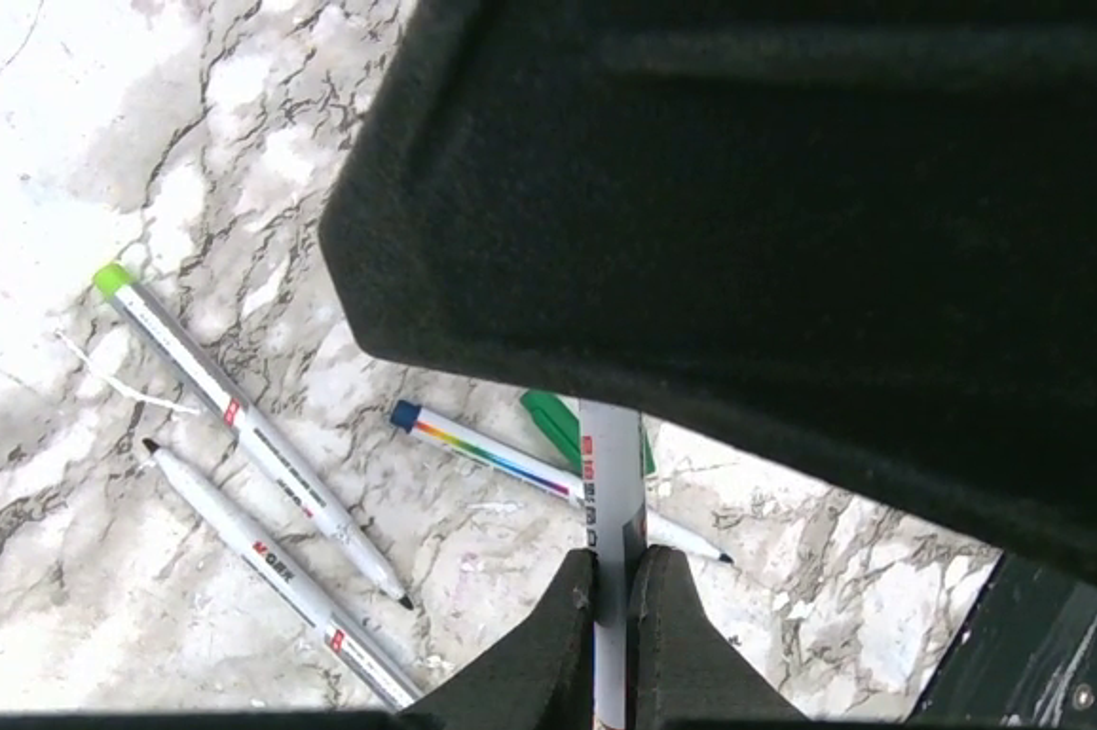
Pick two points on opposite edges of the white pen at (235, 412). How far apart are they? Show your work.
True size ≈ 13.4 cm
Opposite edges: (104, 265), (410, 608)
Size in the image = sqrt((410 - 104)^2 + (608 - 265)^2) = 460 px
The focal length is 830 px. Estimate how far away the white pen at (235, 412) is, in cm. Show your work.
Depth = focal length * true size / size in the image = 830 * 13.4 / 460 = 24.2 cm
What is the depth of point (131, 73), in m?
0.24
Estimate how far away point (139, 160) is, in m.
0.24
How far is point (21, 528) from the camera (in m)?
0.23
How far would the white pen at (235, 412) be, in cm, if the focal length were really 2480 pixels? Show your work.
Depth = focal length * true size / size in the image = 2480 * 13.4 / 460 = 72.2 cm
